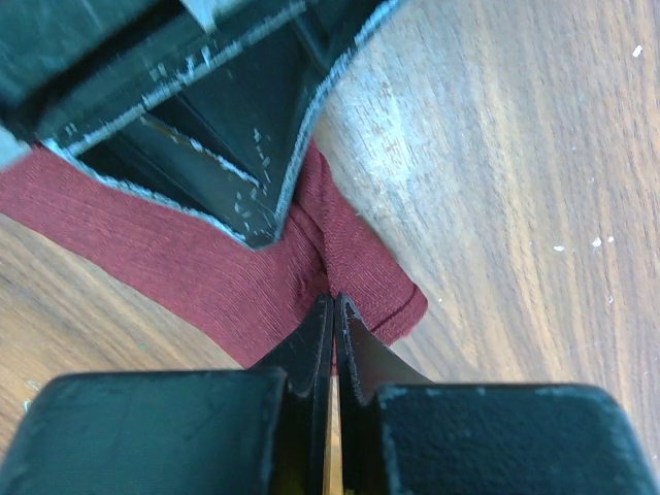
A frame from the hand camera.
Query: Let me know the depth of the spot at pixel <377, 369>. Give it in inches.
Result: approx. 3.2 in
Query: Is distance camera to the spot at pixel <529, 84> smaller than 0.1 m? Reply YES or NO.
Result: NO
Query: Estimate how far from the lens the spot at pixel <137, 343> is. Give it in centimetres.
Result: approx. 19.2 cm
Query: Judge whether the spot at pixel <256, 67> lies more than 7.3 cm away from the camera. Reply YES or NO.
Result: YES
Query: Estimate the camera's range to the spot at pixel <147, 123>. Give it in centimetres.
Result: approx. 9.8 cm
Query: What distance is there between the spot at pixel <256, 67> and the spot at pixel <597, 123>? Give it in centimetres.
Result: approx. 14.9 cm
